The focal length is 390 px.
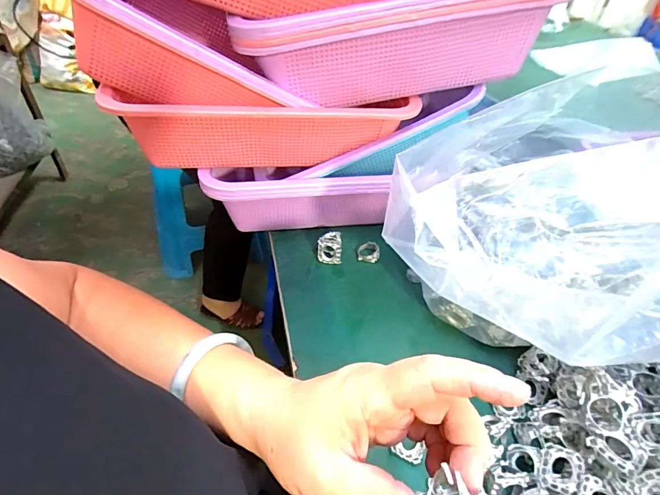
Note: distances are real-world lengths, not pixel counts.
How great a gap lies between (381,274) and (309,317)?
0.097m

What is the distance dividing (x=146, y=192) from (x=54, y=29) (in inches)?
43.44

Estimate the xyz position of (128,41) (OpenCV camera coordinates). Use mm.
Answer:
(-155, -159, 298)

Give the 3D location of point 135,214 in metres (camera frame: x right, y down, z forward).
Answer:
(-0.757, -0.129, 1.507)

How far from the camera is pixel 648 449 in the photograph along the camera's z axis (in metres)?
0.260

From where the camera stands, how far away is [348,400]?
7.31 inches

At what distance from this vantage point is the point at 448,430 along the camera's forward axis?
7.39 inches

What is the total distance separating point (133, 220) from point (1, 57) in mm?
609

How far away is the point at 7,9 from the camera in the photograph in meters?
1.984

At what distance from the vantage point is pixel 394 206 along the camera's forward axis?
0.293 metres

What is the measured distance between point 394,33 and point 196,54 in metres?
0.161

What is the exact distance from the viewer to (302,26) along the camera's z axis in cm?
29.3

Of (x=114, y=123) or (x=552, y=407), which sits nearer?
(x=552, y=407)

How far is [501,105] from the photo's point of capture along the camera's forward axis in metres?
0.352

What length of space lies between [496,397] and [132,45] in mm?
344

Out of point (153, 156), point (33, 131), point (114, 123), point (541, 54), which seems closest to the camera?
point (153, 156)

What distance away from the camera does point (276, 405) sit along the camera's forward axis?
0.206 metres

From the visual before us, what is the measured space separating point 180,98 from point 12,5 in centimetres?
245.9

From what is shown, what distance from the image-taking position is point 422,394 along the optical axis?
17.5 centimetres

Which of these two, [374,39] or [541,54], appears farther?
[541,54]

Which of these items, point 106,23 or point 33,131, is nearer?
point 106,23

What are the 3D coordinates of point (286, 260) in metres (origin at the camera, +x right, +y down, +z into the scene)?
(-0.049, 0.014, 0.432)

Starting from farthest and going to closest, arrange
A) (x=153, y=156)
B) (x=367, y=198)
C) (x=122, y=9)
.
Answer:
(x=367, y=198) → (x=153, y=156) → (x=122, y=9)
